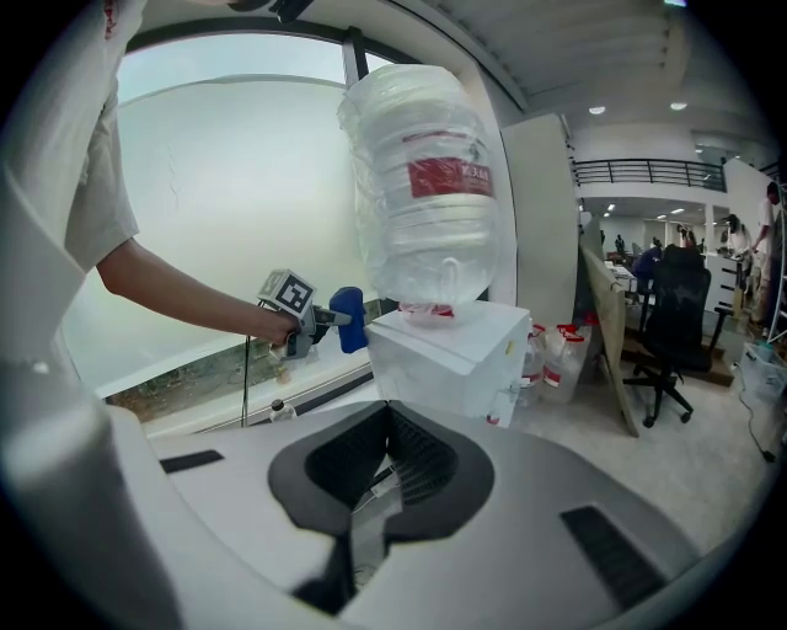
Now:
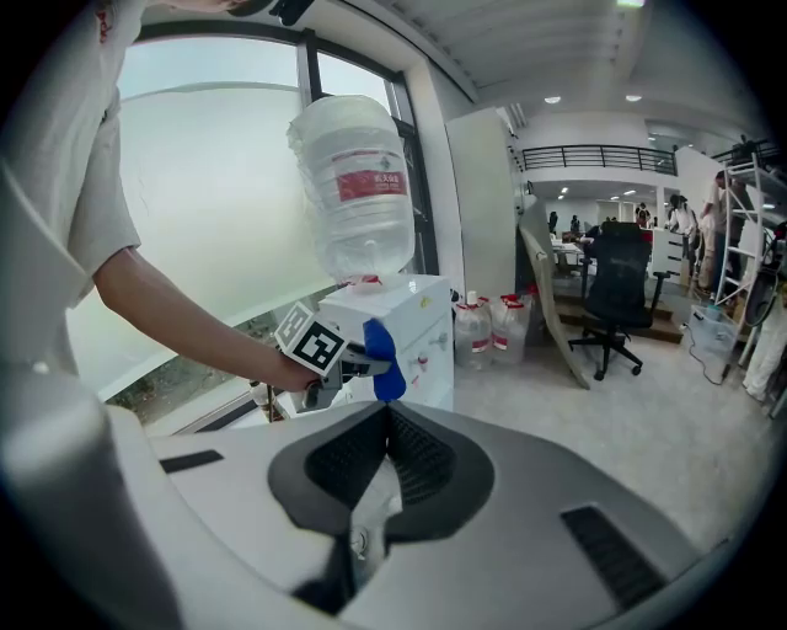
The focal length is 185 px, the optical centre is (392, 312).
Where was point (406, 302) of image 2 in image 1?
[494, 350]
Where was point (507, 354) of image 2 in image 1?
[557, 392]
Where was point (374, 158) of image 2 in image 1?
[461, 142]
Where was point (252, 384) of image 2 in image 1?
[276, 407]
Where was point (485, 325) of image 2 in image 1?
[538, 358]
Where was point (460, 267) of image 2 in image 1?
[512, 290]
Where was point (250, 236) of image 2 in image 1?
[288, 239]
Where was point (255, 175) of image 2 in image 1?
[297, 172]
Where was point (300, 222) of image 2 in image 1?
[344, 227]
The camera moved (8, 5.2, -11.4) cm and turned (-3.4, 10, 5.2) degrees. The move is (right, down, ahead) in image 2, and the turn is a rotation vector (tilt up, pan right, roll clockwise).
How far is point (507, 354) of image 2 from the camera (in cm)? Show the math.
In image 1: (557, 392)
Lens distortion: too large to triangulate
Depth by eye ≈ 120.0 cm
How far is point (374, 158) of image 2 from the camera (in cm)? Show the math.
In image 1: (461, 142)
Lens distortion: too large to triangulate
Depth by eye ≈ 32.1 cm
